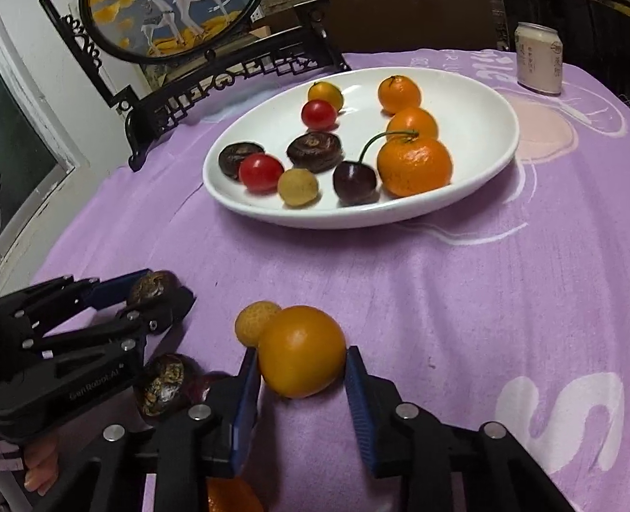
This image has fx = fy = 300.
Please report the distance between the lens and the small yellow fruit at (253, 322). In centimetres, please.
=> approximately 13.2 centimetres
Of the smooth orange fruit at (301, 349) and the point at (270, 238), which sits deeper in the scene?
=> the point at (270, 238)
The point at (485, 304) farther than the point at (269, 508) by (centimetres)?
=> approximately 3.3 centimetres
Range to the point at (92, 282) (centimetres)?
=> approximately 15.9 centimetres
